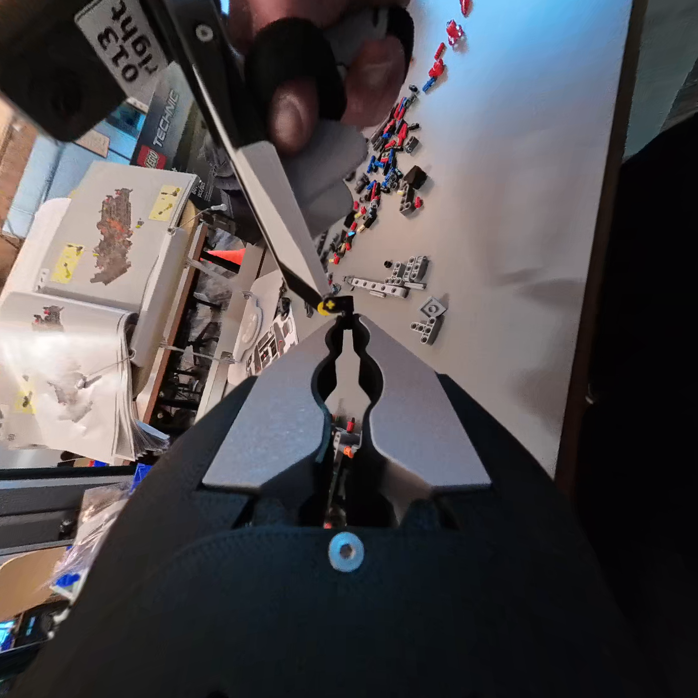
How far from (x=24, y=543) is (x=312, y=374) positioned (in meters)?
1.02

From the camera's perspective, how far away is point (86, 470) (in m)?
0.66

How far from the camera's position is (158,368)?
1.62 meters

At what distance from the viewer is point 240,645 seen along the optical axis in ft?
0.13

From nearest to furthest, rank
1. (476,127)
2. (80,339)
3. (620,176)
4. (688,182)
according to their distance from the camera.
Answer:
(688,182)
(620,176)
(476,127)
(80,339)

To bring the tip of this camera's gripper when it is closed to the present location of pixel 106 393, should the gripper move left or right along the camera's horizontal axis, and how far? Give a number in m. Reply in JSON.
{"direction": "left", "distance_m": 0.342}

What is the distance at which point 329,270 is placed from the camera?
1.315ft

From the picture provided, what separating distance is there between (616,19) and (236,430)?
0.33 metres

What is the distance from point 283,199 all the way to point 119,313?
40.4cm

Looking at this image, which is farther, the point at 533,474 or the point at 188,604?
the point at 533,474

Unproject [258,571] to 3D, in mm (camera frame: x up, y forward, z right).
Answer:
(-36, 47, -15)

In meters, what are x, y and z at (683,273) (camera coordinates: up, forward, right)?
(0.037, 0.144, 0.164)

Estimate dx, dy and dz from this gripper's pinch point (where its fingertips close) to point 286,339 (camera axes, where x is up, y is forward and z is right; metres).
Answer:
(-0.001, 0.295, -0.096)

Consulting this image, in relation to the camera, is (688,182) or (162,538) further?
(688,182)

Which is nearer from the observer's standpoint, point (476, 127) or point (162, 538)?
point (162, 538)

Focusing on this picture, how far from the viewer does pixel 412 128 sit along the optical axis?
12.90 inches

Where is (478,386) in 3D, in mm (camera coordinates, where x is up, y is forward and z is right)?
(-26, 200, 88)

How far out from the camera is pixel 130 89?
0.521 feet

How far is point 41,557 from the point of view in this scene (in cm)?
147.3

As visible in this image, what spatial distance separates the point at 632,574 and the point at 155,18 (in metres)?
0.35

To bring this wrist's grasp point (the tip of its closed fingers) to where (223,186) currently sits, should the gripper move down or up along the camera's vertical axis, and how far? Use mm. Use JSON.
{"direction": "up", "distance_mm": 327}

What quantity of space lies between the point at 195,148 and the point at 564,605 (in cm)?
77.3

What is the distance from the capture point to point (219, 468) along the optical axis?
67 mm

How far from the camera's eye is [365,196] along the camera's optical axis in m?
0.36

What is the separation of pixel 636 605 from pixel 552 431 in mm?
78

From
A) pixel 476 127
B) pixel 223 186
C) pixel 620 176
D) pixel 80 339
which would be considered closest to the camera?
pixel 620 176

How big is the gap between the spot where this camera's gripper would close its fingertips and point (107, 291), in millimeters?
455
